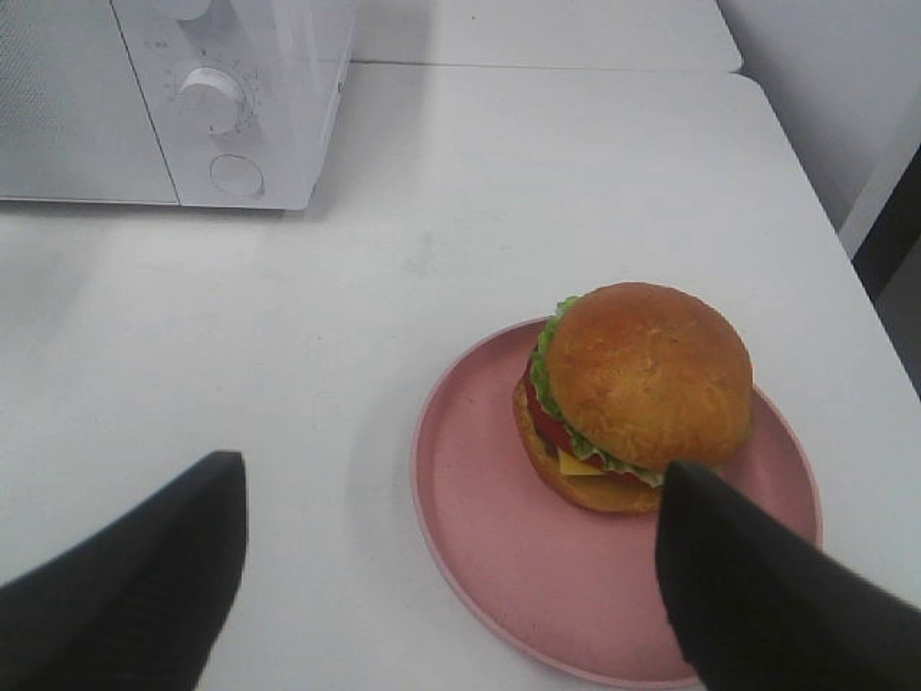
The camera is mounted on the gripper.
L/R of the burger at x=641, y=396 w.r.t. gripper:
right
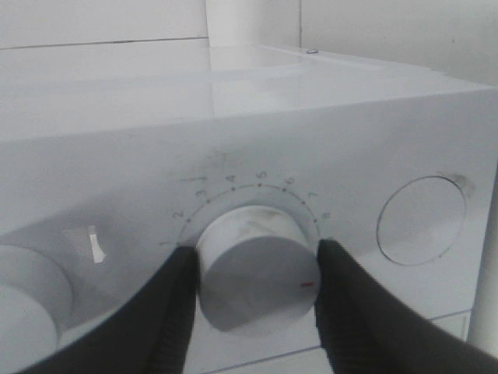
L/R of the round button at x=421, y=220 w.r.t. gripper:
right
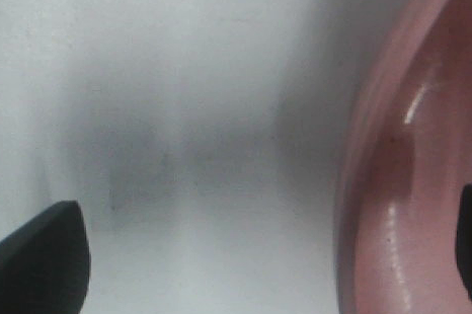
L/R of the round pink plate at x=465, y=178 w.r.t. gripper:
right
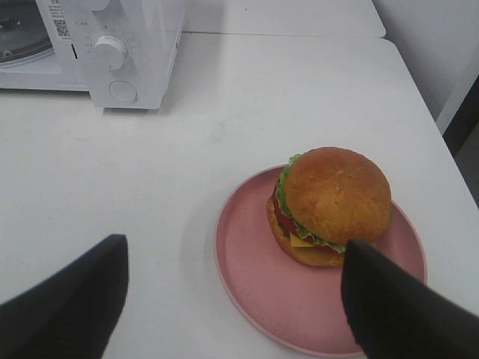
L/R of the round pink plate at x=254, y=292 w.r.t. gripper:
right
